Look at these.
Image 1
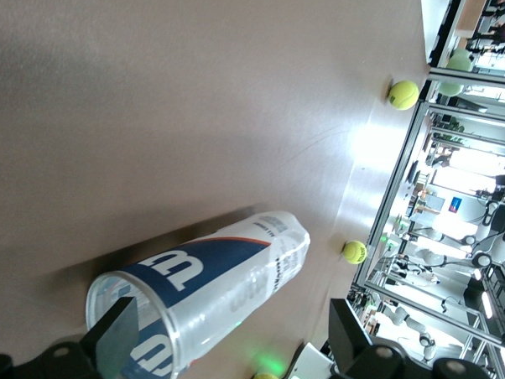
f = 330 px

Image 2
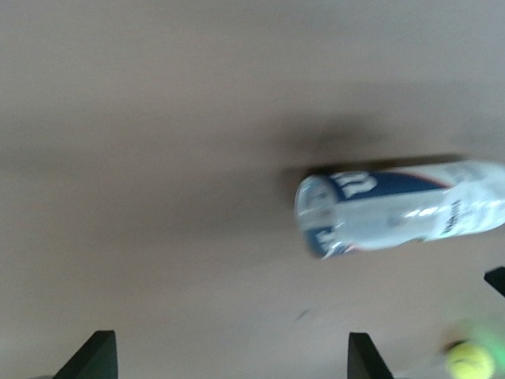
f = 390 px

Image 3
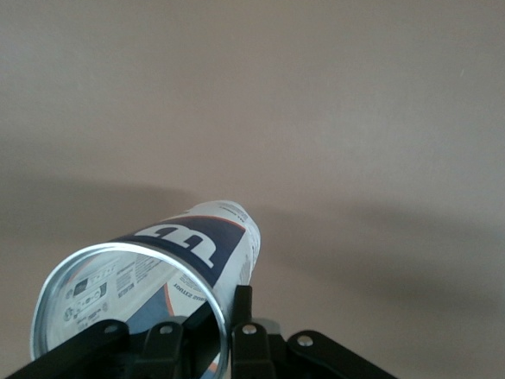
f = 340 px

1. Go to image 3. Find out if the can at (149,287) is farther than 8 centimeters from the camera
Yes
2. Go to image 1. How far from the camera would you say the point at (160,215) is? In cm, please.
Around 23.5 centimeters.
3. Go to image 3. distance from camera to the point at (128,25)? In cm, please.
About 39.3 centimeters.
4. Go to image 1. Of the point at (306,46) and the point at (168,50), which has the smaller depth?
The point at (168,50), I think.
